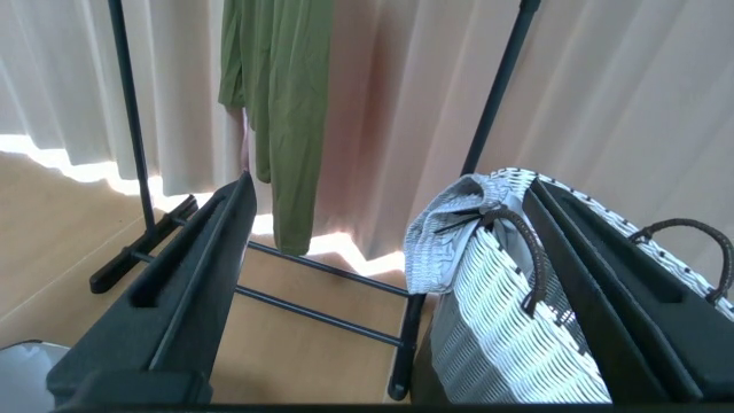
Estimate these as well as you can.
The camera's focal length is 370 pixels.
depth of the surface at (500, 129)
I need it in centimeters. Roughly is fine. Close to 86 centimetres.
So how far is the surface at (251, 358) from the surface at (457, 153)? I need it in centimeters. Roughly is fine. Just about 65 centimetres.
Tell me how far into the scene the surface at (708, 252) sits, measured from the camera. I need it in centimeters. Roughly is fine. Around 84 centimetres.
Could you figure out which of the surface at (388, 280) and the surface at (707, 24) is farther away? The farther one is the surface at (388, 280).
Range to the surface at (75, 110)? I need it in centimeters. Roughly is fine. It's roughly 102 centimetres from the lens.
